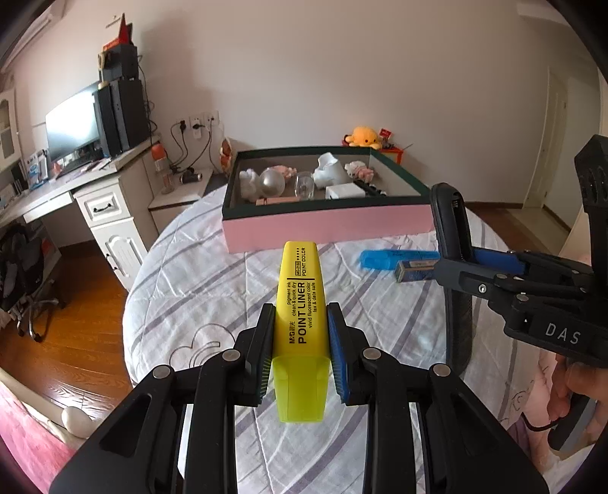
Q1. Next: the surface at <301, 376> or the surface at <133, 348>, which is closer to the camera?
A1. the surface at <301, 376>

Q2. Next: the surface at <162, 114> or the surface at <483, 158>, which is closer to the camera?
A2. the surface at <162, 114>

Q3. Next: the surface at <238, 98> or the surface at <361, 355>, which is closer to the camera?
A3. the surface at <361, 355>

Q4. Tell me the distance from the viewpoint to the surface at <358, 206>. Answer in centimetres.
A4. 26.2 cm

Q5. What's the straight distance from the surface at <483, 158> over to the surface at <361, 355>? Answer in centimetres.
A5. 236.9 cm

